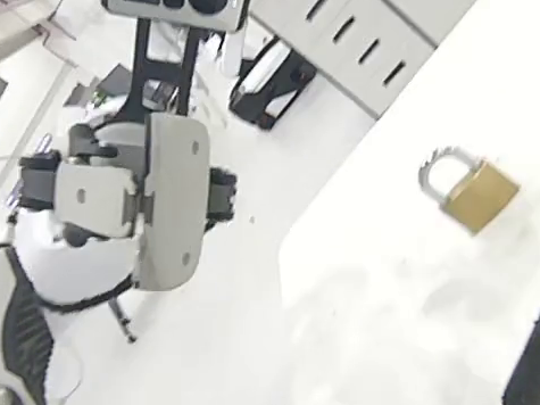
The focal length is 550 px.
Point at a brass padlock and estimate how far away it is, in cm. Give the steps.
Position in the image: (473, 201)
Edges: (445, 212), (485, 160)
Span in the image = √((485 − 445)² + (212 − 160)²) = 66 px
Real span ≈ 4.1 cm
Distance = focal length × real span ÷ span in the image = 550 × 4.1 ÷ 66 = 34.2 cm
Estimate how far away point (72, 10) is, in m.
5.25
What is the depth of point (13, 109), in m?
5.31
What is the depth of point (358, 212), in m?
0.53
